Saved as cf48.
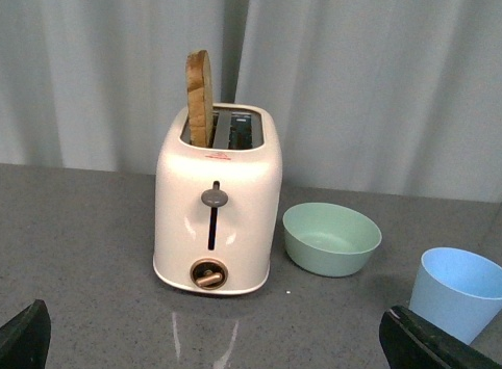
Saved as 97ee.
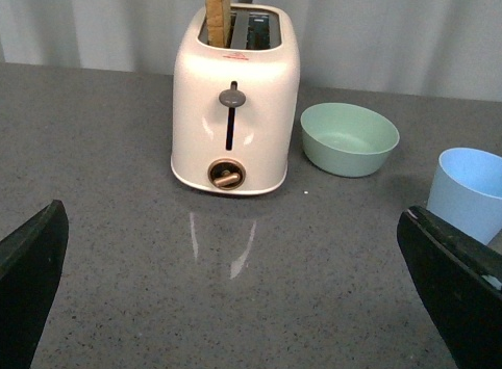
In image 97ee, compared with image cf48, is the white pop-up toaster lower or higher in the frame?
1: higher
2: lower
1
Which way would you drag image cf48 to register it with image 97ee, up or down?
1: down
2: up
2
